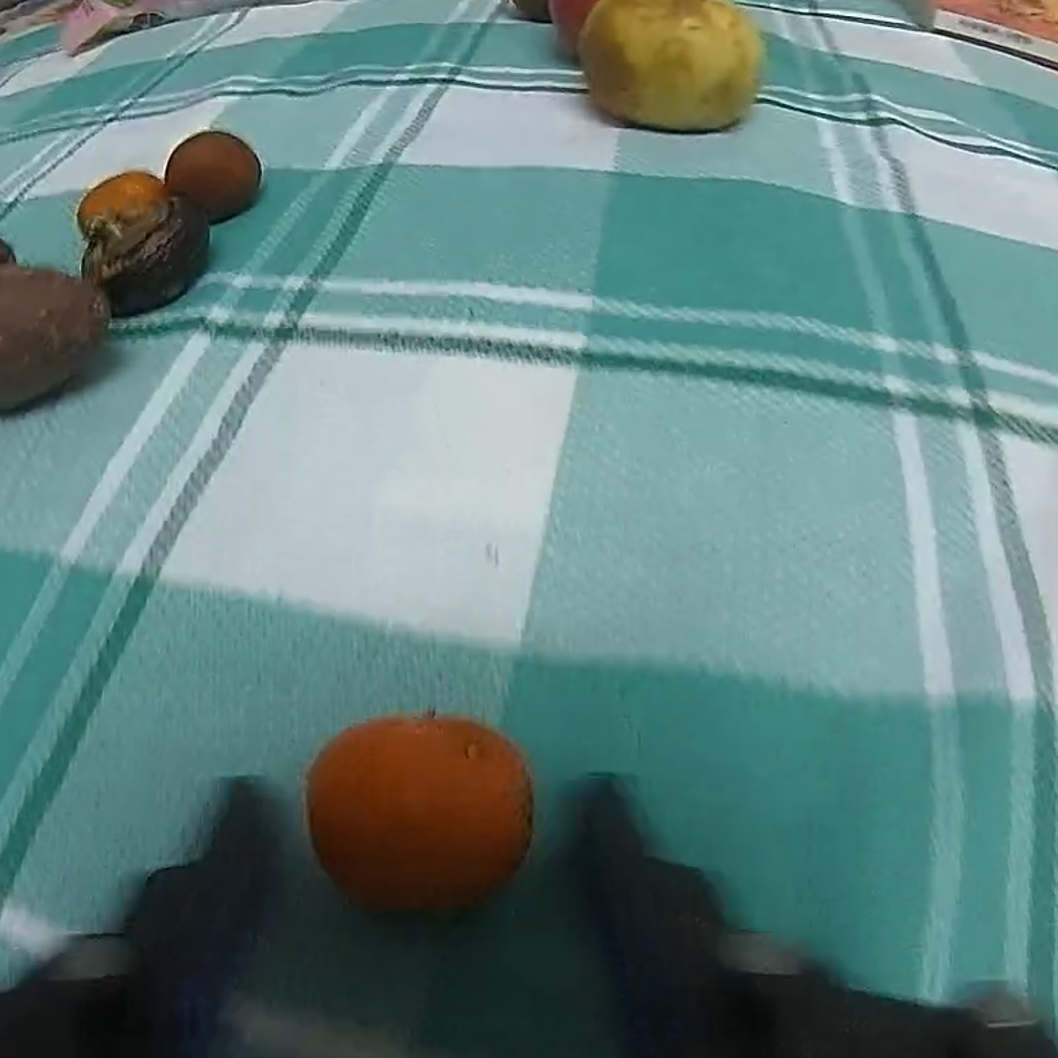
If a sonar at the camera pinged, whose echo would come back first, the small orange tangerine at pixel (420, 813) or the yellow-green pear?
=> the small orange tangerine
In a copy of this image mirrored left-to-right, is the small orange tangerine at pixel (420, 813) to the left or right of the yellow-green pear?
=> right
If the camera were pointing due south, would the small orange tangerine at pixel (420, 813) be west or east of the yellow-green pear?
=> east
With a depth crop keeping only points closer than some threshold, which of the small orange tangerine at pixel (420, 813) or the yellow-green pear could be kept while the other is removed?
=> the small orange tangerine
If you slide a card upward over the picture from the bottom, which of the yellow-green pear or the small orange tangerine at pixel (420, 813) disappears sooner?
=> the small orange tangerine
